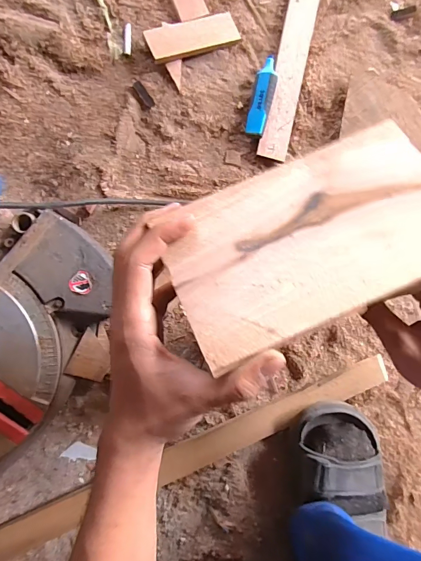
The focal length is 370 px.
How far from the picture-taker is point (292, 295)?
22.1 cm

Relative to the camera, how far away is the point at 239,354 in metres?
0.210

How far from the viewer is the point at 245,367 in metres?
0.207

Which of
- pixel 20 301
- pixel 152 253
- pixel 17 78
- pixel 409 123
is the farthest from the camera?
pixel 409 123

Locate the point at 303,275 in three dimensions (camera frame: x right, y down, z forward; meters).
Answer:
(0.057, -0.003, 0.226)

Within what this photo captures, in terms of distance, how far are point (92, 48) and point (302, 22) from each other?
266 mm

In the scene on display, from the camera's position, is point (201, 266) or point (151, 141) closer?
point (201, 266)

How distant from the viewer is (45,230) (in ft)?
1.298

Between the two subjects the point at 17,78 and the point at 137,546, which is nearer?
the point at 137,546

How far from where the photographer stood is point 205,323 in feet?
0.721

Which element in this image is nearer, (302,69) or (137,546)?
(137,546)

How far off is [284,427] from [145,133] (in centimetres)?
40.2

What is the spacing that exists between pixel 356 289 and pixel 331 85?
377 mm

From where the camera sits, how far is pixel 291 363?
0.469 meters

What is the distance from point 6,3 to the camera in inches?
17.29

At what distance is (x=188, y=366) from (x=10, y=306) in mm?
257

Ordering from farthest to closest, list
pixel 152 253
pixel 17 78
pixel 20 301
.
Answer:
pixel 17 78 → pixel 20 301 → pixel 152 253

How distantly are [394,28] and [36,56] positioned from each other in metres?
0.469

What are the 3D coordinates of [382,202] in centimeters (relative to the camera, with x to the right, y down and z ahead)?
(11.2, -5.1, 23.8)

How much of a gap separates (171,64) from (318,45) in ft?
0.642

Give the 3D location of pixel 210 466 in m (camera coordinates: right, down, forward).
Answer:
(0.000, 0.235, 0.464)

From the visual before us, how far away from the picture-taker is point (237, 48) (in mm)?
462

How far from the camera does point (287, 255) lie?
0.762 ft
